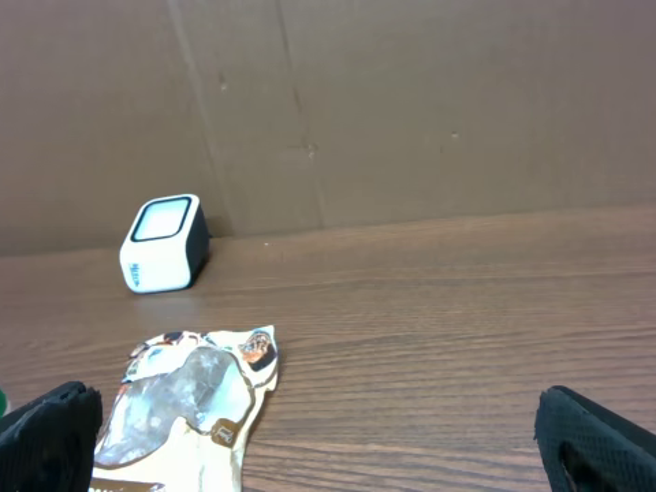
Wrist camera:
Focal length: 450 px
the crinkled snack bag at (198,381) side-to-side offset from the gripper axis: left by 103 mm
forward gap from the gripper tips along the gripper's axis to the crinkled snack bag: 201 mm
